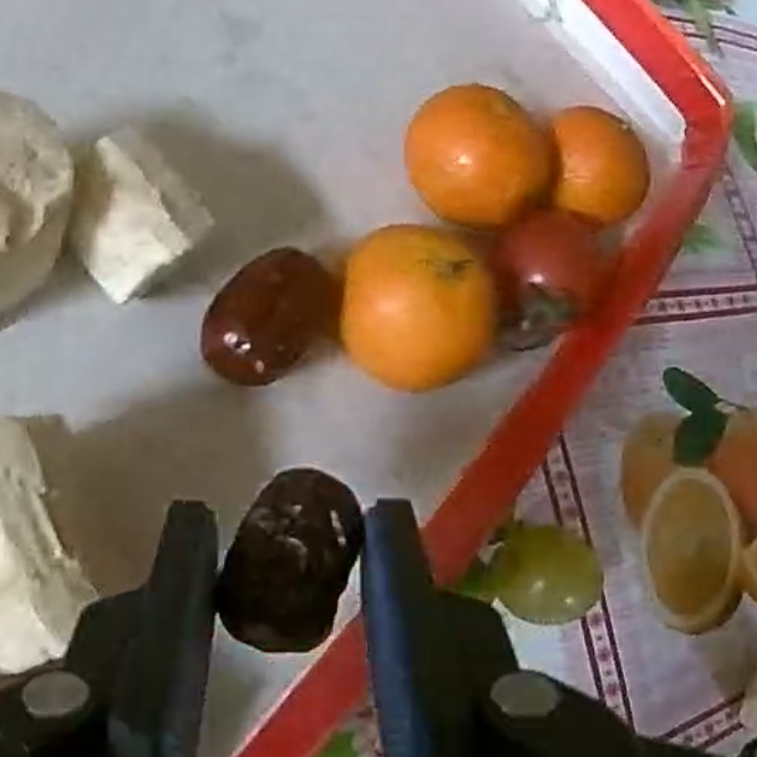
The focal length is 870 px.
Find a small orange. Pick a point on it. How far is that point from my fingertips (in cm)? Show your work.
Where the fingertips would meet: at (283, 528), depth ≈ 13.1 cm
Small orange: at (420, 294), depth ≈ 17.2 cm
Ahead = object depth - fingertip depth = 17.2 - 13.1 = 4.1 cm
Right of the fingertips ≈ 2.7 cm
Down from the fingertips ≈ -3.6 cm
Distance = √(ahead² + right² + down²) = √(4.1² + 2.7² + (-3.6)²) = 6.1 cm
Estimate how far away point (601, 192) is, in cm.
21.7
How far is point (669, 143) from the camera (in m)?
0.28
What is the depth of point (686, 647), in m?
0.20
